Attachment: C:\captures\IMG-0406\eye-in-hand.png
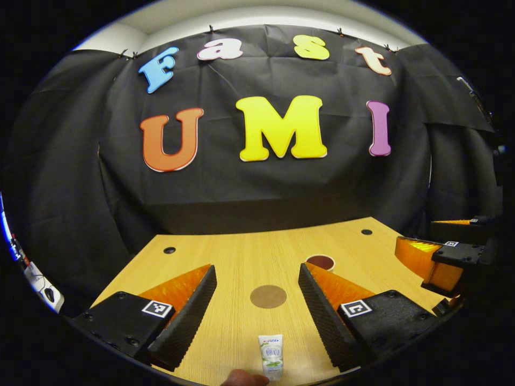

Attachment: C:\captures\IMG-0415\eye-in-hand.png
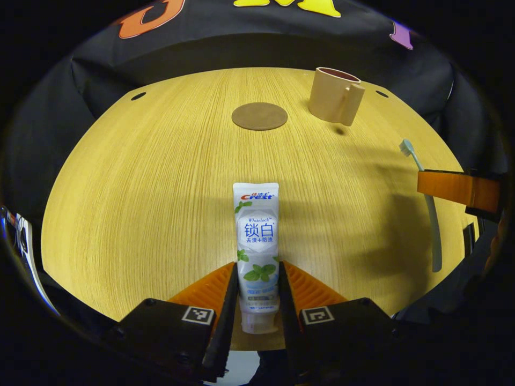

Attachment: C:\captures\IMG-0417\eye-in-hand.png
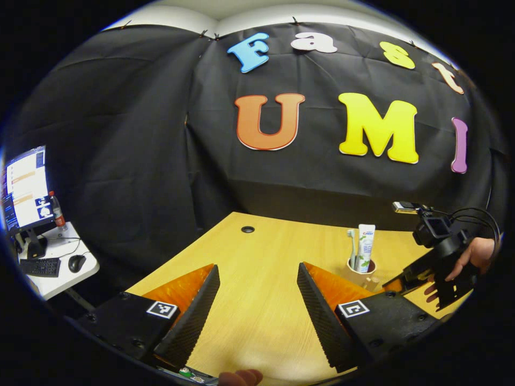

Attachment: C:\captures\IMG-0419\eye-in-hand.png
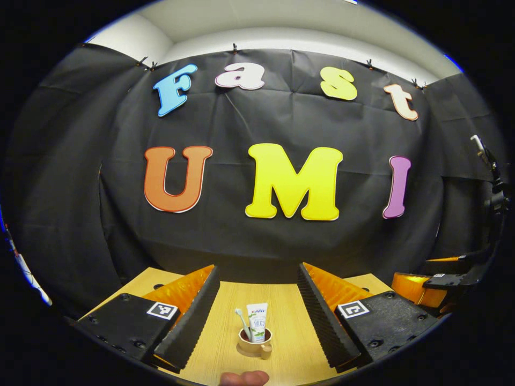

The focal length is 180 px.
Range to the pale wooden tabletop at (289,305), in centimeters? about 45.9 centimetres
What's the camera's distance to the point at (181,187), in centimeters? about 58.6 centimetres
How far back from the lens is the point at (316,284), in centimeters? about 10.1 centimetres
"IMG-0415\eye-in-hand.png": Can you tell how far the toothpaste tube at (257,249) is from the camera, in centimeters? about 11.5 centimetres
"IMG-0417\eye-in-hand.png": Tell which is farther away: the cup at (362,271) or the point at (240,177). the point at (240,177)
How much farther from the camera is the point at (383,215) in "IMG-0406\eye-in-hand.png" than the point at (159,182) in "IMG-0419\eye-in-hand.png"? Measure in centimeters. 16.2 centimetres
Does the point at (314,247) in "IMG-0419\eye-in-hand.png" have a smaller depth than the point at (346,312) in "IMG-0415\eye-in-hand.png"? nope
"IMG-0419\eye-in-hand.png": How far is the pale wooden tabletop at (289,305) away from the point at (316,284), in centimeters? about 51.7 centimetres
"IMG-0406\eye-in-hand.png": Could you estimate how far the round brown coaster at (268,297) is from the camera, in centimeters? about 33.2 centimetres
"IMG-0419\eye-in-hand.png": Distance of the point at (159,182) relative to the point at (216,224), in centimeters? about 29.0 centimetres
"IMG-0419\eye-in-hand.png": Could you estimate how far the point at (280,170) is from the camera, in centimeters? about 58.0 centimetres
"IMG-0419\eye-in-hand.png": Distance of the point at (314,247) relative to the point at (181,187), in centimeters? about 55.7 centimetres
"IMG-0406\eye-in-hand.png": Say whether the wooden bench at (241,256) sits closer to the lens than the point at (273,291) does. nope
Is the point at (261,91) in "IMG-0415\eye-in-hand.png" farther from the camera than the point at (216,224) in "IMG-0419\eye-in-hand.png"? nope
